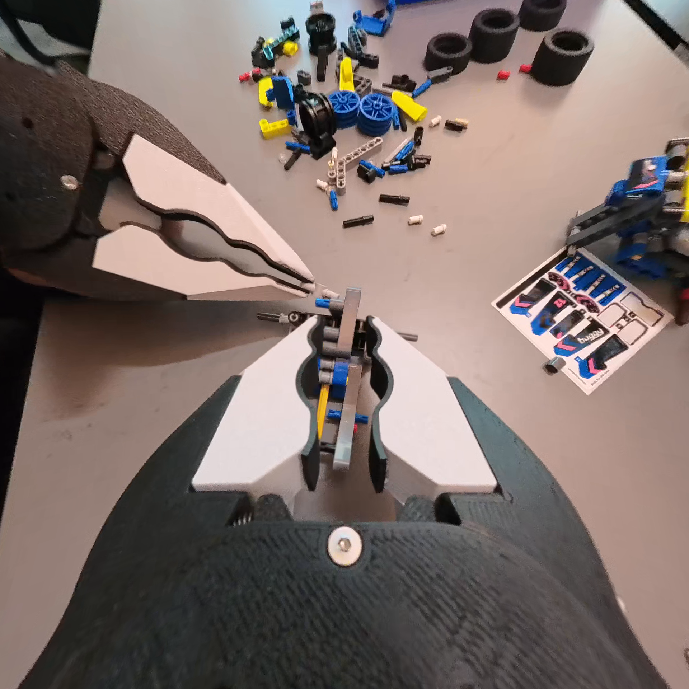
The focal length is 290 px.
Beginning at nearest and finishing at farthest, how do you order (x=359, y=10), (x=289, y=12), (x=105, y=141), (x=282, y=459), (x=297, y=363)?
(x=282, y=459), (x=297, y=363), (x=105, y=141), (x=359, y=10), (x=289, y=12)

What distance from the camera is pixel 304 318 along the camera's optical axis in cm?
18.4

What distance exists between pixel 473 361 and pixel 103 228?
219mm

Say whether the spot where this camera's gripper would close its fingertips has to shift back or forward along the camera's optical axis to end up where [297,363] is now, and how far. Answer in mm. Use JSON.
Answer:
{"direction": "back", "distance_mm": 54}

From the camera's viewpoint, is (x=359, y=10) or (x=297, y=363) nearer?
(x=297, y=363)

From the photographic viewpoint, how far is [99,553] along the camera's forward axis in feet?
0.170

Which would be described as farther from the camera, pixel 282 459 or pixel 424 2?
pixel 424 2

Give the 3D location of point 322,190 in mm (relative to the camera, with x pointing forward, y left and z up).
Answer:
(244, 19, 130)

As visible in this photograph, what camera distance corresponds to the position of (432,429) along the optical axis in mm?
76

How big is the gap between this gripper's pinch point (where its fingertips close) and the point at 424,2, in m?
0.426

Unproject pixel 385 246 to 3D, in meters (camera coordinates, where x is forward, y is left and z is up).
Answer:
(0.221, -0.031, 0.075)

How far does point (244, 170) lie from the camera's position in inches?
10.08

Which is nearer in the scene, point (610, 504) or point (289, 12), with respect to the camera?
point (610, 504)

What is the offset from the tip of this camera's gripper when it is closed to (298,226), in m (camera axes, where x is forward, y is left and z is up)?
(0.080, 0.037, 0.081)

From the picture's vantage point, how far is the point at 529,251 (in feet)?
0.697

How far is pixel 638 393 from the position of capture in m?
0.174

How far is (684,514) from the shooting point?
0.153m

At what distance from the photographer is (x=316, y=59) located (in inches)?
12.04

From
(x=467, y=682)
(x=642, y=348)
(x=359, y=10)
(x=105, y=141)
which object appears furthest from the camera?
(x=359, y=10)

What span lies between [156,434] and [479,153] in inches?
12.93

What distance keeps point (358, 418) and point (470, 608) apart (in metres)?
0.124

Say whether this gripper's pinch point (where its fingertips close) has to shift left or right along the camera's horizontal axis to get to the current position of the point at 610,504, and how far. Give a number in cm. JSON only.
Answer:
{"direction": "right", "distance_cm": 14.4}

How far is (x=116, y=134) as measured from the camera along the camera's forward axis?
0.418ft

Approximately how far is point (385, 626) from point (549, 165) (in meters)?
0.319

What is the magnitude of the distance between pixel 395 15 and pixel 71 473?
1.716 ft

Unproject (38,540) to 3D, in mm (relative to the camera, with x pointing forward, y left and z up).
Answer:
(164, 174, -111)

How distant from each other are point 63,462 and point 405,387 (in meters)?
0.220
